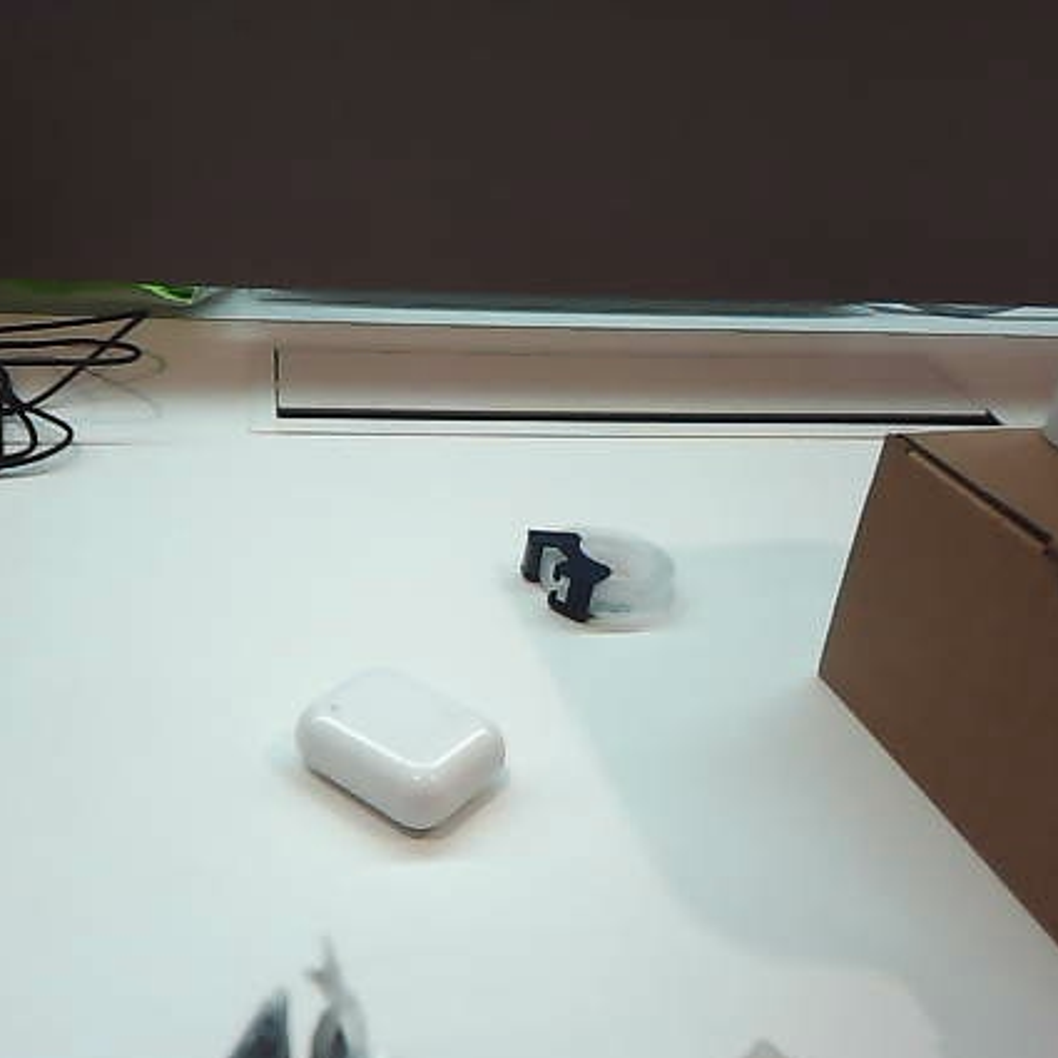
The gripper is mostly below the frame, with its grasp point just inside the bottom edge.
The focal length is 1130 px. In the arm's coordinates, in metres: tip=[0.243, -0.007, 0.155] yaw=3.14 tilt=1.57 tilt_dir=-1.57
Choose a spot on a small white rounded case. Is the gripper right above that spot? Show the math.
Small white rounded case: pixel (404, 750)
Spot straight below the gripper: below the picture
Offset right in the picture: about 0.010 m
Offset up in the picture: about 0.185 m
Picture right, in the arm's axes = (cos(yaw), sin(yaw)) = (cos(3.14), sin(3.14)) = (-1.000, 0.002)
Picture up, in the arm's axes = (-sin(yaw), cos(yaw)) = (-0.002, -1.000)
Move = offset right * picture right + offset up * picture up = 0.010 * (-1.000, 0.002) + 0.185 * (-0.002, -1.000) = (-0.010, -0.185) m
New position = tip + move = (0.243, -0.007) + (-0.010, -0.185) = (0.233, -0.192) m
Length of the move = sqrt((-0.010)^2 + (-0.185)^2) = 0.185 m
Lined up (within 0.02 m)? 0.185 >= 0.02, so no
